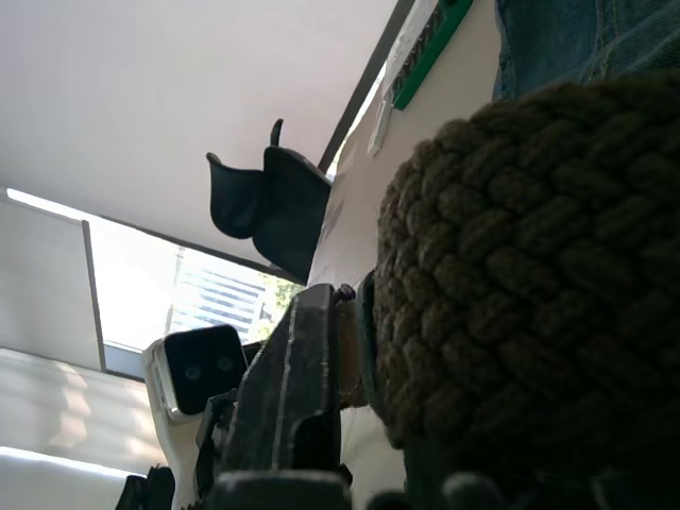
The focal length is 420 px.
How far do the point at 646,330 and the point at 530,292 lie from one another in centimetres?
1.5

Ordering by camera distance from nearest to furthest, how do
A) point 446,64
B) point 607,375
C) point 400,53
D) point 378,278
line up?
point 607,375
point 378,278
point 446,64
point 400,53

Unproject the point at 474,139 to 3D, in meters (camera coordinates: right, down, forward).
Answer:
(0.024, -0.021, 0.075)

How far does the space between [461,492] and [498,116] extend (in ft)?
0.20

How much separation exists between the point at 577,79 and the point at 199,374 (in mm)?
229

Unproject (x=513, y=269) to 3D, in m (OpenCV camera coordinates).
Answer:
(0.026, 0.002, 0.064)

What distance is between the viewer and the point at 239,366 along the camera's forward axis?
0.727 feet

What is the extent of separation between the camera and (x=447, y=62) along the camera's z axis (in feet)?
1.34

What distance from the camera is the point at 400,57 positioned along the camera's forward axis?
49.8cm

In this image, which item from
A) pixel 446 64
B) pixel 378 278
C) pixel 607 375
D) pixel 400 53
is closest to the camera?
pixel 607 375

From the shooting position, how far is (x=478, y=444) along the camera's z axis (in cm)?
6.1

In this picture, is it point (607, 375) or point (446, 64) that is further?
point (446, 64)

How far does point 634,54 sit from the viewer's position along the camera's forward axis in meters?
0.15

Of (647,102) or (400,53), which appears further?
(400,53)

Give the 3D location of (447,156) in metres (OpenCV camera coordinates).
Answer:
(0.020, -0.018, 0.078)

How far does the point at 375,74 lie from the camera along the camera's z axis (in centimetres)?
87.5

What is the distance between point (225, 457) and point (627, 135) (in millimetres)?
81

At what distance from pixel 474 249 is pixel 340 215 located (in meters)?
0.62

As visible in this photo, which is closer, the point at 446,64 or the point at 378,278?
the point at 378,278

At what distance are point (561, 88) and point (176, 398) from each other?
0.642ft

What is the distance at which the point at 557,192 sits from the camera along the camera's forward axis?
0.06 meters

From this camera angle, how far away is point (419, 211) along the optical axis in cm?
7.9

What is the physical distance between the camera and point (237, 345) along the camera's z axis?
226mm
